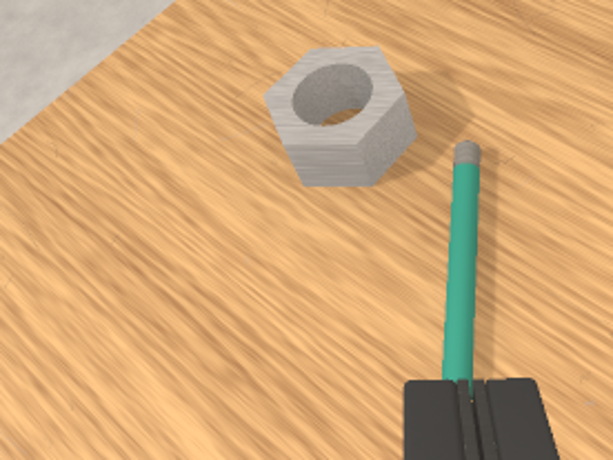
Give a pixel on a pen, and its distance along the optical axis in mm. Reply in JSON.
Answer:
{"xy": [463, 265], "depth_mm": 232}

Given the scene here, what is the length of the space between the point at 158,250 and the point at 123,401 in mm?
49

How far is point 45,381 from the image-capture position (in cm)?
26.1

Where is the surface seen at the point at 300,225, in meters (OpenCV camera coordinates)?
(-0.002, -0.001, 0.266)

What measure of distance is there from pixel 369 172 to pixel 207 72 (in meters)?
0.09

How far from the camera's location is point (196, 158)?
0.964 ft

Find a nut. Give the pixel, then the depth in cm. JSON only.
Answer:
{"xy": [332, 94], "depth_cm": 28.1}

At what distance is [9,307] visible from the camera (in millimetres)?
281

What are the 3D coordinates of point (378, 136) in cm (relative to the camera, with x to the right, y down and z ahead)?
(2.1, -2.7, 25.7)

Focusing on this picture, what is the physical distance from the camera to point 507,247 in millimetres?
240

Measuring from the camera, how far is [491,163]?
25.8 cm

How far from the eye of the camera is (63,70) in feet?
5.31

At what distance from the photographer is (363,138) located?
25.1 cm

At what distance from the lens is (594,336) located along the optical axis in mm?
218
